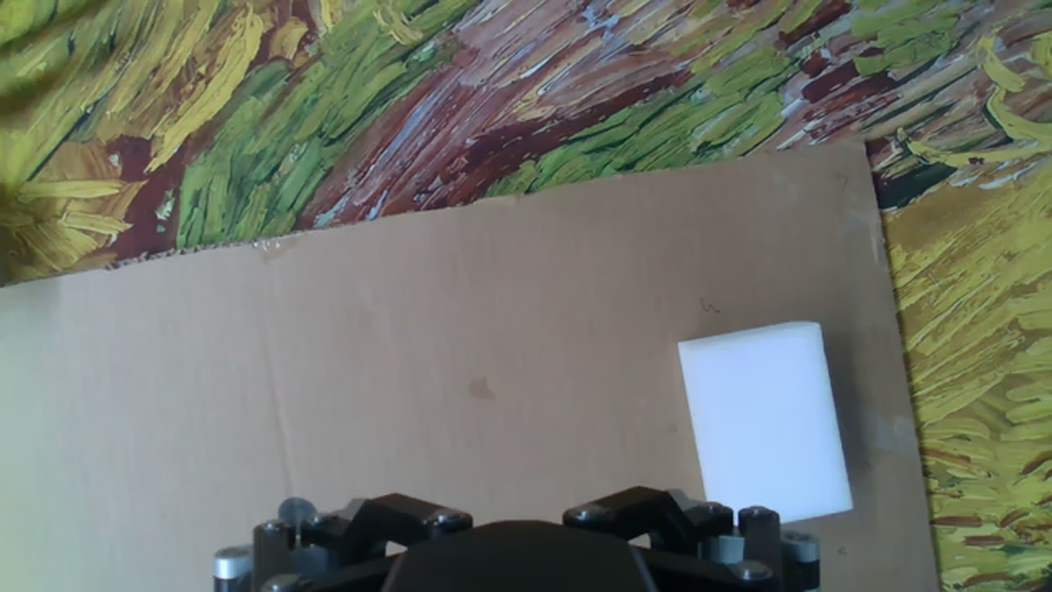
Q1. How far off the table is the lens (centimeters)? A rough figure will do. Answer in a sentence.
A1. It's 42 cm up.

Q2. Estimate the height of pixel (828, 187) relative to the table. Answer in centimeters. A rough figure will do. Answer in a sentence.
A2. It's 0 cm up.

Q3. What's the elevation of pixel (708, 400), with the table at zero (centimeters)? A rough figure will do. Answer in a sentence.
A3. It's 3 cm up.

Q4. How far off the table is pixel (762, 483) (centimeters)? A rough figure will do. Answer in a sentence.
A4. Its height is 4 cm.

